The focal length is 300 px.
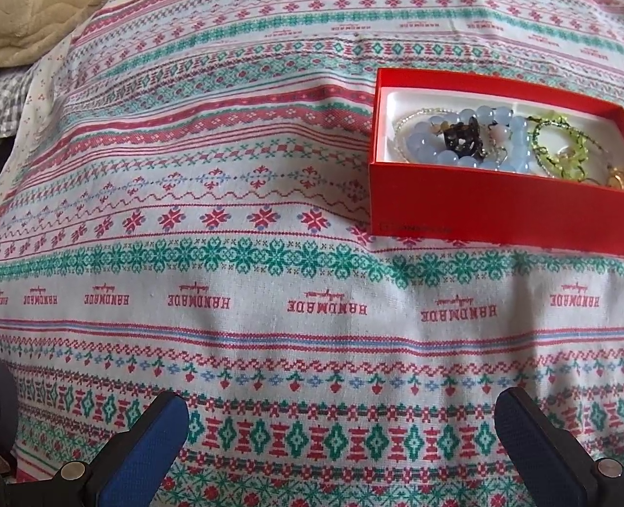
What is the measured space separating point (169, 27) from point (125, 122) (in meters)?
0.208

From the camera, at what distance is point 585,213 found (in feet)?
0.554

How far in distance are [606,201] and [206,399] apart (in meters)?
0.261

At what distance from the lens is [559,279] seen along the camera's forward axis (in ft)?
0.622

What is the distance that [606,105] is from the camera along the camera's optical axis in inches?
7.52

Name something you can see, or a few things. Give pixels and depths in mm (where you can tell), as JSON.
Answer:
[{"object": "beige blanket", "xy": [25, 5]}, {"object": "pale blue bead bracelet", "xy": [466, 140]}, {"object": "red box", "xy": [505, 207], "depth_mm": 183}, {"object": "green bead bracelet", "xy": [559, 147]}]

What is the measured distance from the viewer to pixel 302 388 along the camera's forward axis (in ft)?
0.593

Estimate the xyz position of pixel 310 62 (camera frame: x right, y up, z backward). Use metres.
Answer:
(-0.005, 0.183, -0.309)

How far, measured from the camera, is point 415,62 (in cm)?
30.6

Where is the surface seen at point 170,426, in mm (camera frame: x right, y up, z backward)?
(-44, -51, -93)

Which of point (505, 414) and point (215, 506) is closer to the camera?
point (505, 414)

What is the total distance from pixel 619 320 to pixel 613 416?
0.068m

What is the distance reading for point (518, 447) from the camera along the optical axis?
0.078m

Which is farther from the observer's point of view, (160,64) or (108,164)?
(160,64)

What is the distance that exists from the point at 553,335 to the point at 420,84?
0.195 meters

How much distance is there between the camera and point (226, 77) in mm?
320

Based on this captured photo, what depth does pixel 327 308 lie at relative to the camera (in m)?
0.204
